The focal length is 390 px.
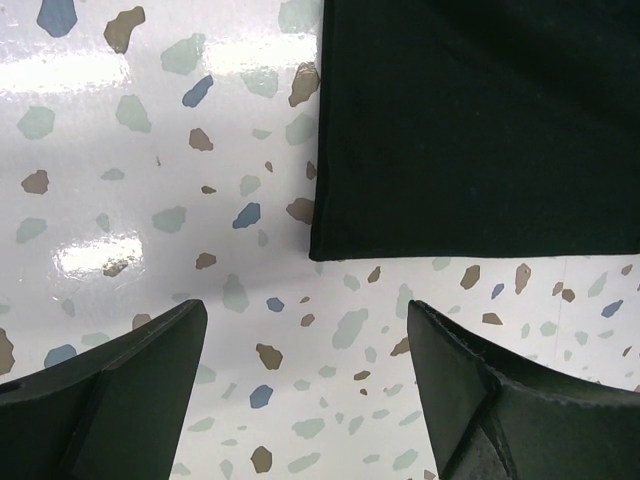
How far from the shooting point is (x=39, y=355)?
176 millimetres

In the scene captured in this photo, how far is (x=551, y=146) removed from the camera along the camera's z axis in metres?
0.21

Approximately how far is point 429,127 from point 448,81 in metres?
0.02

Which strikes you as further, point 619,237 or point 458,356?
point 619,237

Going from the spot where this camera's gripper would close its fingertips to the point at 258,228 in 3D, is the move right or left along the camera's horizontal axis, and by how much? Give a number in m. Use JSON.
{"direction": "left", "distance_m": 0.024}

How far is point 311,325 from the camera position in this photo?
0.696 ft

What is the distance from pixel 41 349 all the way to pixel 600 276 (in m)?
0.33

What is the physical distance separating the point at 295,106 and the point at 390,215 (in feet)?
0.23

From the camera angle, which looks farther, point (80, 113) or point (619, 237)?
point (619, 237)

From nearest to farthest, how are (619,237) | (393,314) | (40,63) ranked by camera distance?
(40,63) < (393,314) < (619,237)

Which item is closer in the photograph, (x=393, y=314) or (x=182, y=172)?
(x=182, y=172)

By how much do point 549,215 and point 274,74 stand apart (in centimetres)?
17.1

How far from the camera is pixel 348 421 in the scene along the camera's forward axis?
0.787 ft

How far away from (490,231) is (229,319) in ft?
0.49

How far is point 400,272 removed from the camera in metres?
0.22

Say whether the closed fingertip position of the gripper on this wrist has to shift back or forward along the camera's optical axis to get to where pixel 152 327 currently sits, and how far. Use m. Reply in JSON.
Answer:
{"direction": "back", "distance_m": 0.037}

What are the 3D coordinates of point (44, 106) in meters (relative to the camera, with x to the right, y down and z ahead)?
(-0.109, -0.053, 0.149)

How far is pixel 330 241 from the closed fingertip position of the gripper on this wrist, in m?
0.06

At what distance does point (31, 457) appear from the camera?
0.06 metres

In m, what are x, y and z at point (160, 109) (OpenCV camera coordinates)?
(-0.069, -0.055, 0.160)

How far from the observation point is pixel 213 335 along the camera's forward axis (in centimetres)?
19.7

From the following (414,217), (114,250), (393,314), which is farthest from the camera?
(393,314)

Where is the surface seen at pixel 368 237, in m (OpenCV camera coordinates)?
(0.022, -0.003, 0.201)

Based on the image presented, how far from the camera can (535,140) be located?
0.20 metres

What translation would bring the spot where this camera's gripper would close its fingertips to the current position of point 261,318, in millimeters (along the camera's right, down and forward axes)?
(-26, 15, 54)

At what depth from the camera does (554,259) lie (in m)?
0.25

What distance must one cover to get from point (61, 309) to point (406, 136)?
17.9 centimetres
